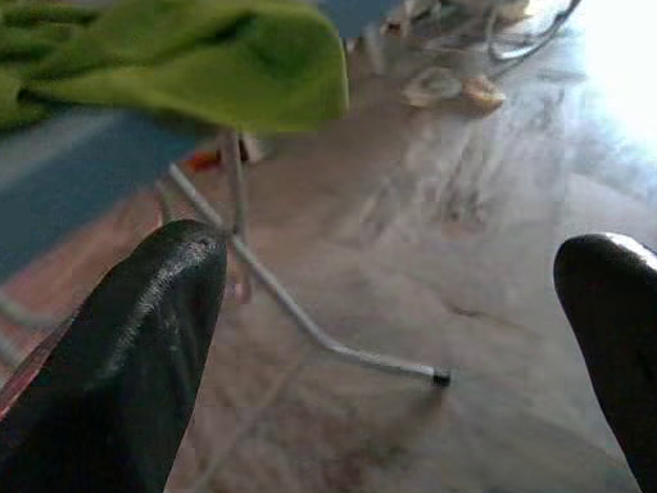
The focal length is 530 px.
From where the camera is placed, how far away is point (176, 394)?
0.257 feet

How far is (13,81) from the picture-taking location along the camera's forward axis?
29.7 centimetres

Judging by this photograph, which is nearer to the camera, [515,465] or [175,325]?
[175,325]

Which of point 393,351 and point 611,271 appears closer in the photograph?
point 611,271

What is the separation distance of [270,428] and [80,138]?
0.780m

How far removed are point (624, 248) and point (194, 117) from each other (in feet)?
0.904

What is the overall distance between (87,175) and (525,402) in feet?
2.562

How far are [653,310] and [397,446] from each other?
0.860 m

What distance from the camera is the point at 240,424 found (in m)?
0.984

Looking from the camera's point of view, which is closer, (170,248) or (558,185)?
(170,248)

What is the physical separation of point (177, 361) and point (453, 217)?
1205 mm

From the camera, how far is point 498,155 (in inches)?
53.81

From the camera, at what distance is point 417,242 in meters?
1.206

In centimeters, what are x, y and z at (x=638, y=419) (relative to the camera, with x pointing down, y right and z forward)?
(2.6, 4.6, 7.5)

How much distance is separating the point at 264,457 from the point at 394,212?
659 mm

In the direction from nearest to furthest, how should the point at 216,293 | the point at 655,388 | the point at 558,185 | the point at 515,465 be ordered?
the point at 655,388 → the point at 216,293 → the point at 515,465 → the point at 558,185

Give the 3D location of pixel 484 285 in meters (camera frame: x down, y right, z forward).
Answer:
(0.079, 0.317, 1.047)

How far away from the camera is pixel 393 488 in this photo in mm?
828

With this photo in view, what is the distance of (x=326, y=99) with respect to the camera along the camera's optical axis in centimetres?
34.2

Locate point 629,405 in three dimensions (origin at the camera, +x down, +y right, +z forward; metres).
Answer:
(0.024, 0.046, 0.077)

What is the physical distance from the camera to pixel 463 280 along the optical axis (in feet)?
3.521

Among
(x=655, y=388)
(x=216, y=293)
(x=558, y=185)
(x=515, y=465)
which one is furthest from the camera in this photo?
(x=558, y=185)

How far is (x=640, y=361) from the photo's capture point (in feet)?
0.241
